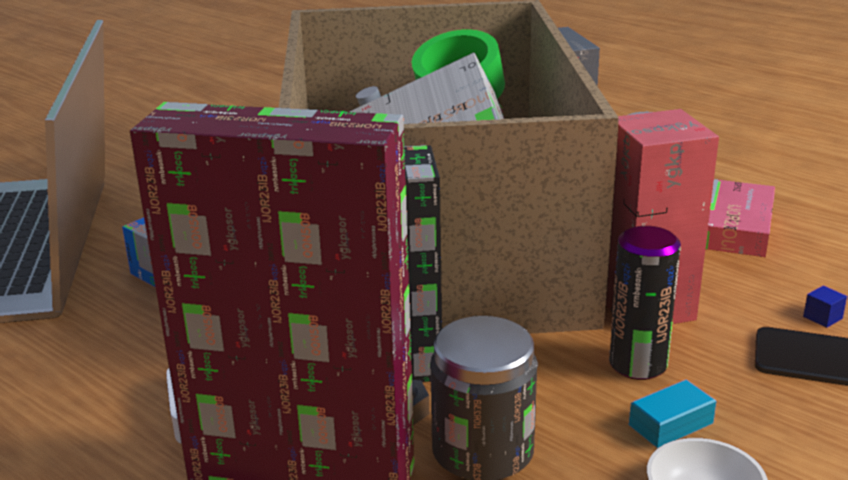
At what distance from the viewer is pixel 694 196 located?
94.5 cm

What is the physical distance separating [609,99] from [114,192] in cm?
74.3

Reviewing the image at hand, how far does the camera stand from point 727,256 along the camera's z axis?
1127 mm

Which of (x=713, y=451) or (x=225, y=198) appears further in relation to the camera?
(x=713, y=451)

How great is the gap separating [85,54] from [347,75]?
12.30 inches

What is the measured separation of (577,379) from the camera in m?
0.930

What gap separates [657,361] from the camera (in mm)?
916

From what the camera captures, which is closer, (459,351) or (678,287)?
(459,351)

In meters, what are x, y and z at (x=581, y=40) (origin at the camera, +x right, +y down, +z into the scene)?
(0.187, -0.237, 1.219)

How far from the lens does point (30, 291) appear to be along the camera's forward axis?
106.5 cm

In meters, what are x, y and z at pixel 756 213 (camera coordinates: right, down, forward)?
(0.373, -0.030, 1.151)

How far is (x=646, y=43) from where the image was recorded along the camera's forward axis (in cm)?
181.7

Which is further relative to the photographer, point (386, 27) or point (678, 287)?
point (386, 27)

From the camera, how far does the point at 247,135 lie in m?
0.662

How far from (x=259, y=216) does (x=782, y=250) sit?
678 mm

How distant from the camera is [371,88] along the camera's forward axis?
1170 mm

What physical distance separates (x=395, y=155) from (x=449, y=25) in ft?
2.002

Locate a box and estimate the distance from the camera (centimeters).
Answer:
(281,288), 71.0 centimeters
